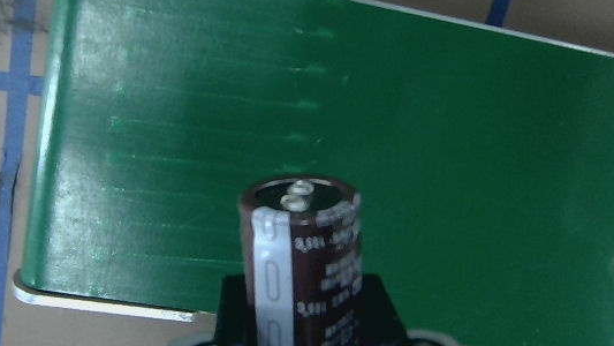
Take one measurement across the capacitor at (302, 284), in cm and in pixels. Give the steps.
Actual size ≈ 3.0 cm
Endpoints: (245, 286), (362, 282)
Apparent size = √((362 − 245)² + (286 − 282)²) = 117 px
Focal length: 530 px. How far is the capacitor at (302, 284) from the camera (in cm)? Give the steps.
Distance = focal length × actual size ÷ apparent size = 530 × 3.0 ÷ 117 = 13.6 cm
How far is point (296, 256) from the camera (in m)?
0.129
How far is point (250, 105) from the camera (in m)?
0.222
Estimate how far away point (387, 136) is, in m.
0.232
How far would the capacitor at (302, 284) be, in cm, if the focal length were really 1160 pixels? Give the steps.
Distance = focal length × actual size ÷ apparent size = 1160 × 3.0 ÷ 117 = 29.7 cm
